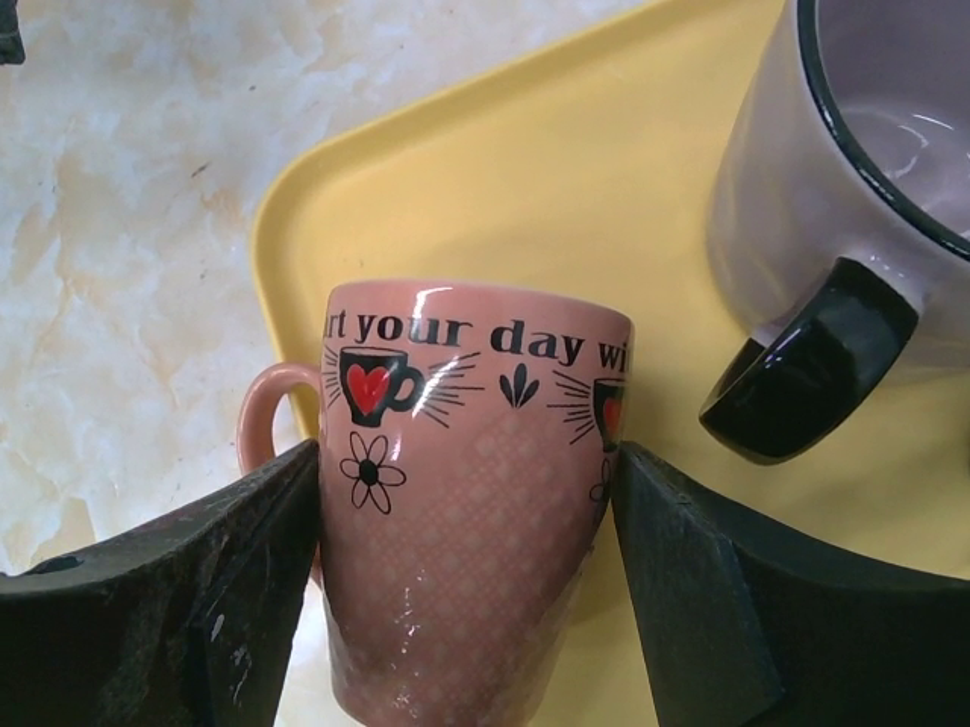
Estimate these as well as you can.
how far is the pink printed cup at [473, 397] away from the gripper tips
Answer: About 4.6 cm straight-line.
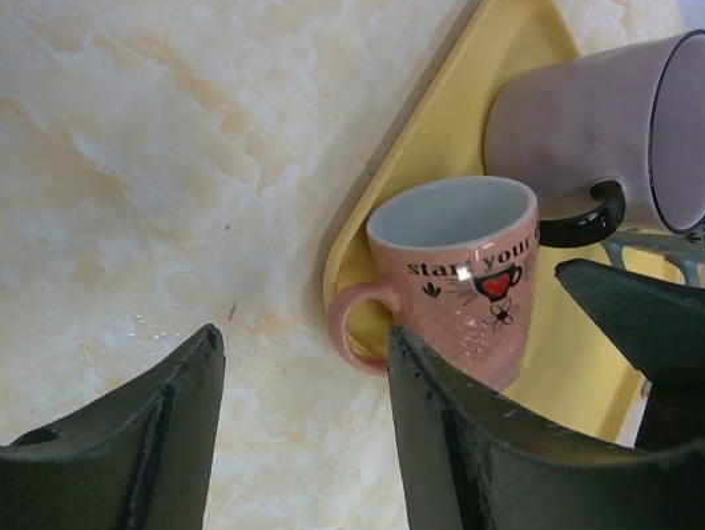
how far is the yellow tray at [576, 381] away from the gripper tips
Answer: About 29.7 cm straight-line.
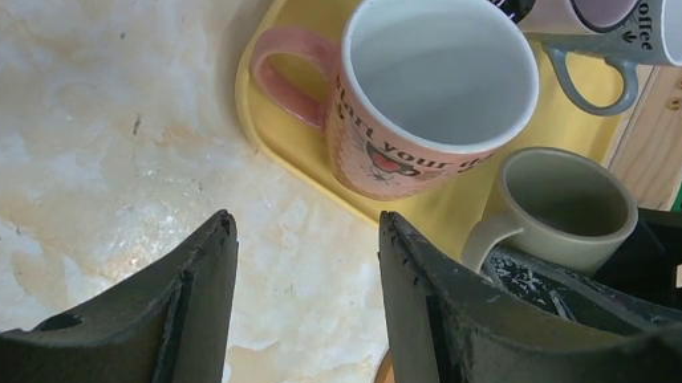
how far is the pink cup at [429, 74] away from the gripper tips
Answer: About 10.6 cm straight-line.
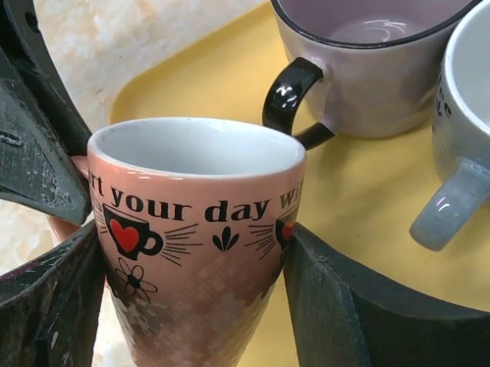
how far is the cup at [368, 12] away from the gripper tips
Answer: About 16.3 cm straight-line.
